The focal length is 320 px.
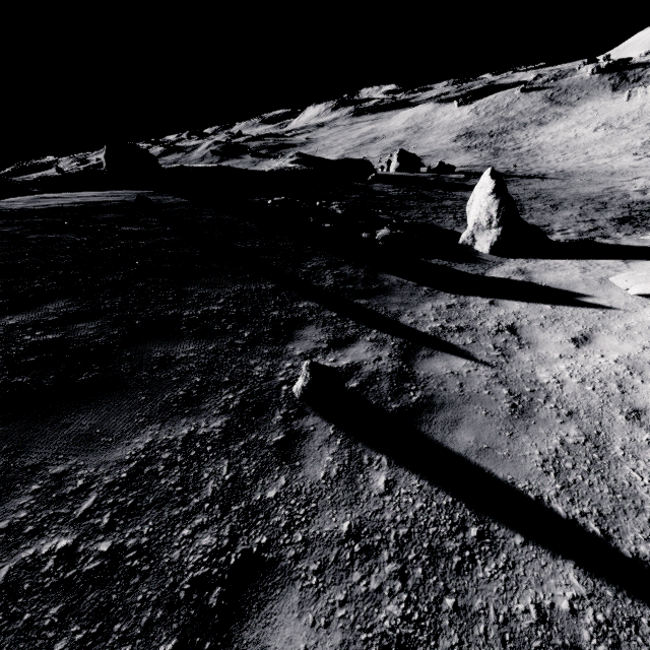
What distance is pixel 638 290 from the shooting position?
6816mm

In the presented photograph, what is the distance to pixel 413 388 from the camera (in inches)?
177

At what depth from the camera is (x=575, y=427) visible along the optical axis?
3.96 meters

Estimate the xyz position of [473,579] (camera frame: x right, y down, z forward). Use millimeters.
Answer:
(1145, 1957, 2500)

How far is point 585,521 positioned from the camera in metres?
2.93

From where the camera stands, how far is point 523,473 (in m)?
3.36

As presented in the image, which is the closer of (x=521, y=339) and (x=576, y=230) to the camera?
(x=521, y=339)

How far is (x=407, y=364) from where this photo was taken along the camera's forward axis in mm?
5043

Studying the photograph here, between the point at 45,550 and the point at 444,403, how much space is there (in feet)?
13.6

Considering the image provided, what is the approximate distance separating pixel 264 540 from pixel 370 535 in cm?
89

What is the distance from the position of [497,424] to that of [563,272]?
6.99 meters

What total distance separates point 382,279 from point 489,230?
221 inches

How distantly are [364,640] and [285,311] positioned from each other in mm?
4964

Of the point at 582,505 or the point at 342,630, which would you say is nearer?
the point at 342,630

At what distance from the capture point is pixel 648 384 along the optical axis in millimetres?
4352

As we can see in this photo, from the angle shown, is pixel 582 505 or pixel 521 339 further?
pixel 521 339

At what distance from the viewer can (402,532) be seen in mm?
2787

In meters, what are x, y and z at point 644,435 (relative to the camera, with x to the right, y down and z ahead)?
(3.66, 1.26, 3.72)

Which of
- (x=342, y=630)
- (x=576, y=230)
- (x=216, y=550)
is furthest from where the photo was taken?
(x=576, y=230)

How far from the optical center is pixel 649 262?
8.88 metres

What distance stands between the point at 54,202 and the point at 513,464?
15.0 m

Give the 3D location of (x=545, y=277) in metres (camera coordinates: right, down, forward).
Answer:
(5.78, -1.24, 8.50)

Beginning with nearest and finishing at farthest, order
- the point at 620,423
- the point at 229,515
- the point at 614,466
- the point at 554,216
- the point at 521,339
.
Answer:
the point at 229,515 < the point at 614,466 < the point at 620,423 < the point at 521,339 < the point at 554,216
